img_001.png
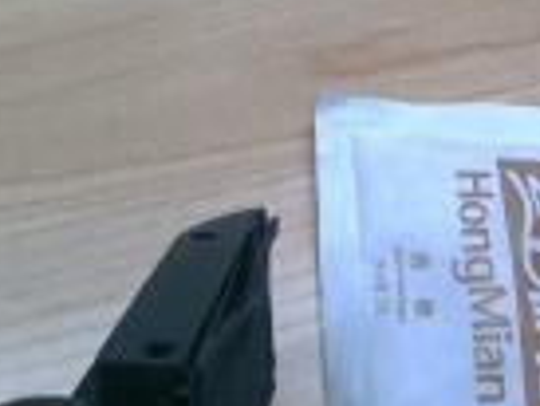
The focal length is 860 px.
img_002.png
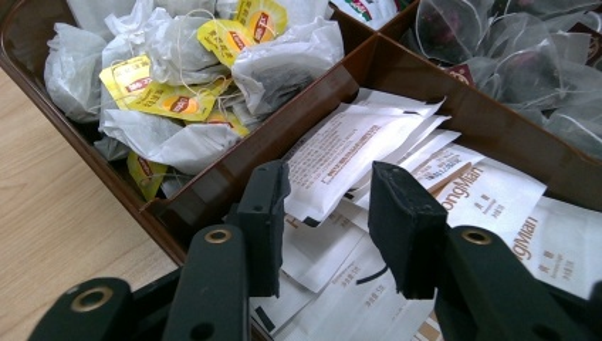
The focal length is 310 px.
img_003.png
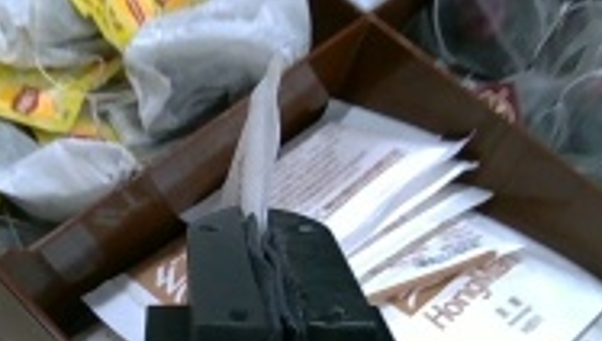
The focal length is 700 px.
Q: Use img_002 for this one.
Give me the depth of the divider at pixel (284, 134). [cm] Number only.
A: 13.0
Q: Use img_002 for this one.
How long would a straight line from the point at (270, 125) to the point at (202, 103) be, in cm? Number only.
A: 4.2
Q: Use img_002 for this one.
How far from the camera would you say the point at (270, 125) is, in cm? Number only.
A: 11.8
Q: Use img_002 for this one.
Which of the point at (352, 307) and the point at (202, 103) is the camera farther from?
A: point at (202, 103)
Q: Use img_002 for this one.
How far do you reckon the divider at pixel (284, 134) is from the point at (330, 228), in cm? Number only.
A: 4.3
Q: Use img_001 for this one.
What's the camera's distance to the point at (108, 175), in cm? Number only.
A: 14.1
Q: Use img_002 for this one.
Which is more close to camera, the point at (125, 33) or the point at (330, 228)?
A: point at (330, 228)
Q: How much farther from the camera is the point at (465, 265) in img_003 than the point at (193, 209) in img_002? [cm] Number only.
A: 7.1
